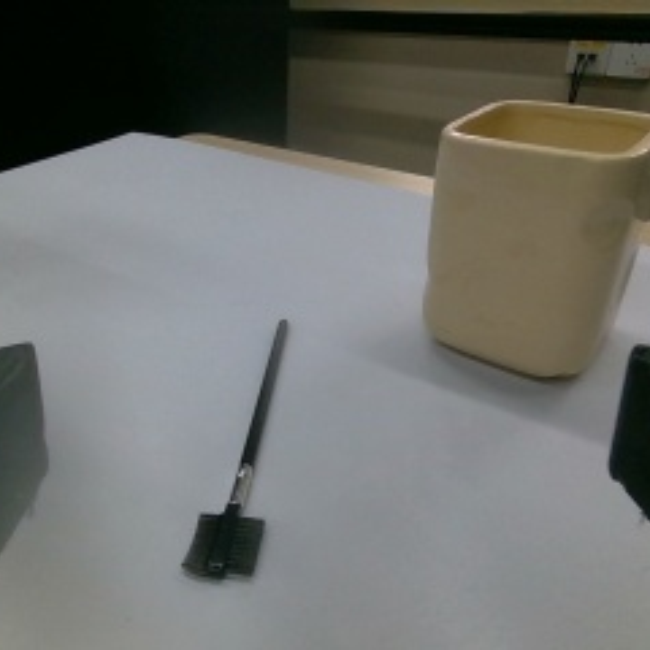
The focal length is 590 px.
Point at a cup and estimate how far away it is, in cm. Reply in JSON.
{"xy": [545, 182], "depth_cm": 23.0}
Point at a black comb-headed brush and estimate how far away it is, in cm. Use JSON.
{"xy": [228, 537], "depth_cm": 21.0}
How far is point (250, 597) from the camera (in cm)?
19.4
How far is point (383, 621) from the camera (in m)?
0.18
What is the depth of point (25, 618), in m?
0.19
